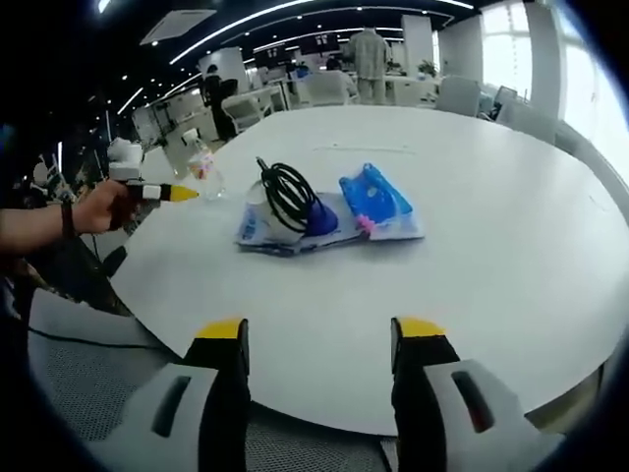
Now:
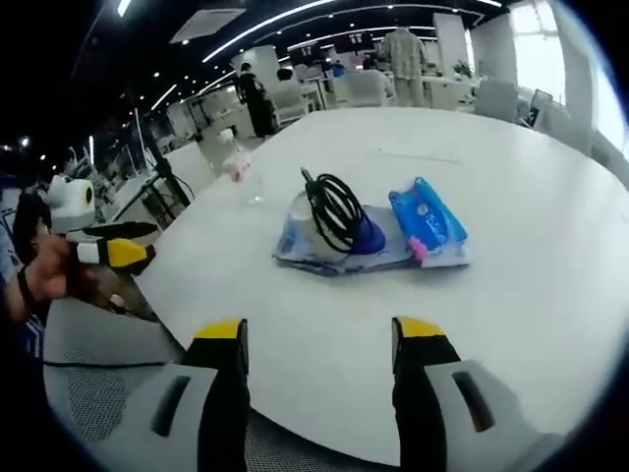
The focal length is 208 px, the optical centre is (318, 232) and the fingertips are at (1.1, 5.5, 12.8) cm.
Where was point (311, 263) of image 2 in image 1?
[269, 245]
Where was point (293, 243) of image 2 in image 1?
[253, 230]
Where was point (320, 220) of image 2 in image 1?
[275, 203]
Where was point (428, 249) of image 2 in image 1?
[375, 222]
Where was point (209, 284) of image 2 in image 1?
[178, 275]
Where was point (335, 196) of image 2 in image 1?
[289, 184]
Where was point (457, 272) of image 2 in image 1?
[407, 247]
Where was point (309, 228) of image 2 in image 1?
[264, 211]
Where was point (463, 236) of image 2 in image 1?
[408, 210]
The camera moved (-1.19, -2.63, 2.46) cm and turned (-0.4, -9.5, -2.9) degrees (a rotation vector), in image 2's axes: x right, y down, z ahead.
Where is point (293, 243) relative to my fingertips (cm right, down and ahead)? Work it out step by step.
In image 1: (253, 230)
Lens distortion: small
Corrected for the turn = (253, 230) rotated by (0.4, 9.5, 2.9) degrees = (289, 226)
Disparity in y = 226 - 243 = -17 px
Pixels from centre = 226 - 232 = -6 px
Depth = (focal length * move down - pixels from centre * move ahead) / disparity = (208 * (-2.63) - (-6) * 2.46) / (-17) = (-547.04 - (-14.76)) / (-17) = -532.28 / (-17) = 31.3 cm
Right of the camera = (x - centre x) * depth / focal length = (293 - 318) * 31.3 / 208 = -3.8 cm
Down from the camera = (y - centre y) * depth / focal length = (243 - 232) * 31.3 / 208 = 1.7 cm
From the fingertips = (right, down, depth) - fingertips = (-3.8, 1.7, 31.3) - (1.1, 5.5, 12.8) = (-4.9, -3.8, 18.5) cm
Between the fingers? no
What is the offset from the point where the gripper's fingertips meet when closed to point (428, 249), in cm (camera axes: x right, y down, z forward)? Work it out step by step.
In image 1: (375, 222)
Lens distortion: too large to triangulate
Depth by eye ~ 21.3 cm
Right of the camera ~ 12.5 cm
Down from the camera ~ 1.9 cm
From the fingertips = (right, down, depth) - fingertips = (12.5, 1.9, 21.3) - (1.1, 5.5, 12.8) = (11.4, -3.6, 8.5) cm
Between the fingers? no
